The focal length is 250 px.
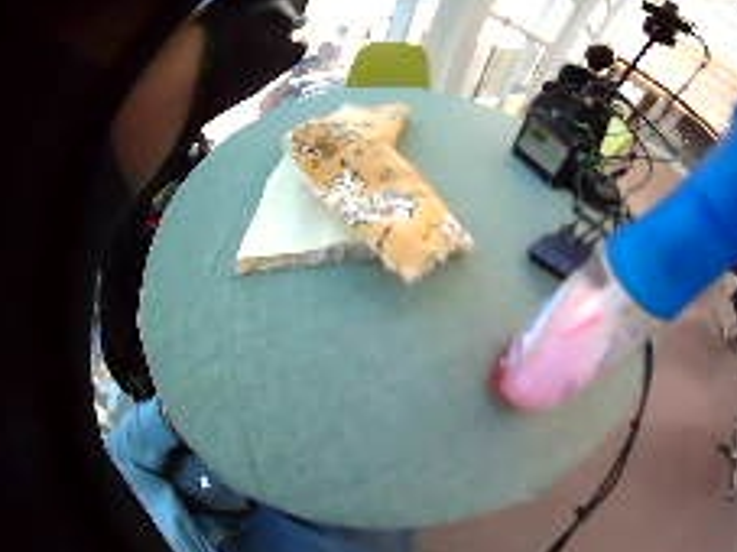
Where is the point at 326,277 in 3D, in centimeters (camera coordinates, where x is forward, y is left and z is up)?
(25.5, 4.3, -0.1)

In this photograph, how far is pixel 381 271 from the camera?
0.254 metres

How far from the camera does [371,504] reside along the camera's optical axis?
0.439 ft

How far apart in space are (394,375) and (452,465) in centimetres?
8.7

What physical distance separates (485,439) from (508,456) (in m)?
0.024

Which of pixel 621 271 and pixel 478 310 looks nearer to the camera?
pixel 621 271

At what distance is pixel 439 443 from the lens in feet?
0.508

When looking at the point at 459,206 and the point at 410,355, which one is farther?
the point at 459,206

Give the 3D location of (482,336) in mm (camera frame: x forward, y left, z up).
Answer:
(203, -101, -54)

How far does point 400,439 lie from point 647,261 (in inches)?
7.72

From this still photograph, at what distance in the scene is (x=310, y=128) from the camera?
344mm

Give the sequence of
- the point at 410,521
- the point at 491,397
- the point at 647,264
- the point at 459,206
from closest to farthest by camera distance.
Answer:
the point at 647,264 → the point at 410,521 → the point at 491,397 → the point at 459,206

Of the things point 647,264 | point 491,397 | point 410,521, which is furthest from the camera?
point 491,397

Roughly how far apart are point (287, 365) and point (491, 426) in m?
0.178

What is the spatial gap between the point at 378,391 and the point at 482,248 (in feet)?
0.639

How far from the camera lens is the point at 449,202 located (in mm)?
319

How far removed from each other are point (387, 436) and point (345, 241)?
0.187m

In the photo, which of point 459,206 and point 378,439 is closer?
point 378,439

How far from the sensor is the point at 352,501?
0.137m

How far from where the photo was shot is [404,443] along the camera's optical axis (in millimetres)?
159

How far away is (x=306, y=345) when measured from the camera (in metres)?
0.215

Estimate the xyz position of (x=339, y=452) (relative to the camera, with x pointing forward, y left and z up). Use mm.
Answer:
(160, 31, -128)

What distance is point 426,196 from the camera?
0.253 meters
